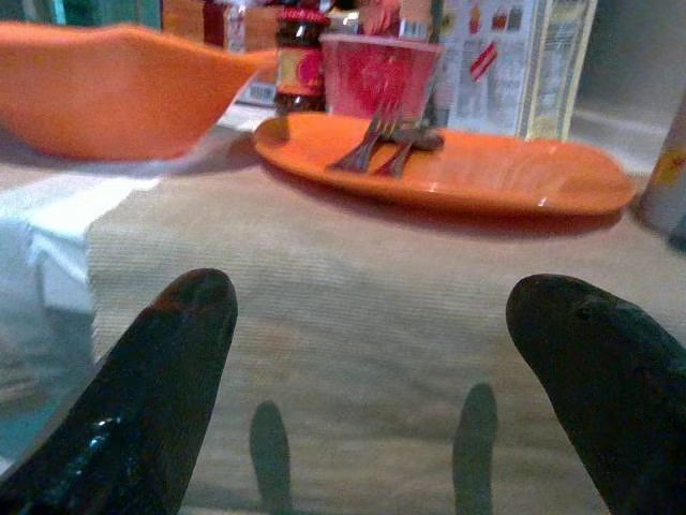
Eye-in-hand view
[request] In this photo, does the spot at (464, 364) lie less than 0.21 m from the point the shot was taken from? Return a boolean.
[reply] True
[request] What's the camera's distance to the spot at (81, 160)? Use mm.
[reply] Looks like 215 mm.
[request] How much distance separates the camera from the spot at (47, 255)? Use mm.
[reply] The depth is 146 mm.
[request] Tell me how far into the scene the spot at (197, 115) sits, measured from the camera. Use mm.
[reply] The spot at (197, 115) sits about 216 mm away.
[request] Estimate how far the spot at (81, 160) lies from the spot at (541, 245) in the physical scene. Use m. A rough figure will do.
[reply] ~0.22 m
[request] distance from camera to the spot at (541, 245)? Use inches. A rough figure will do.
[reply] Looks like 7 in.
